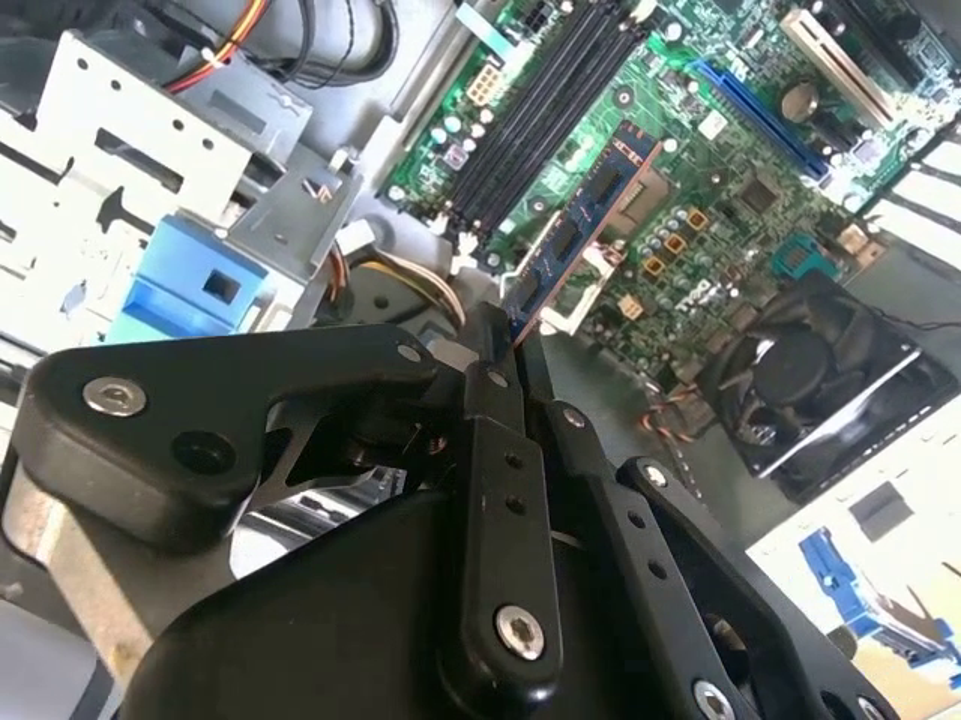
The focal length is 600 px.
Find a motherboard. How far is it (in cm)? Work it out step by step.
Pixel: (786, 111)
Opposite edges: (471, 29), (883, 249)
Span in pixels = sqrt((883 - 471)^2 + (249 - 29)^2) = 467 px
Actual span ≈ 26.4 cm
Depth = focal length * actual span / span in pixels = 600 * 26.4 / 467 = 33.9 cm
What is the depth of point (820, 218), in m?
0.367
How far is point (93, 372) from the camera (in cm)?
7.1
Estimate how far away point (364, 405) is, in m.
0.103
